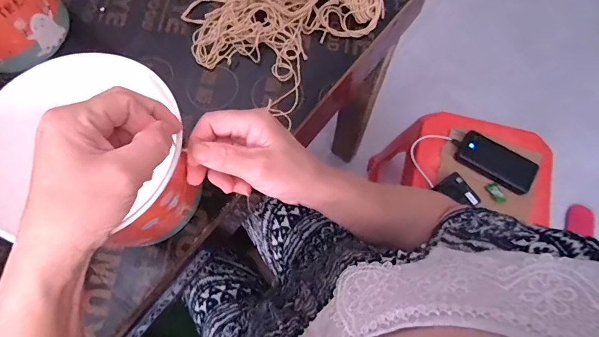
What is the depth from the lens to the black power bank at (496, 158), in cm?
75.2
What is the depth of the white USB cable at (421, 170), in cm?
78.4
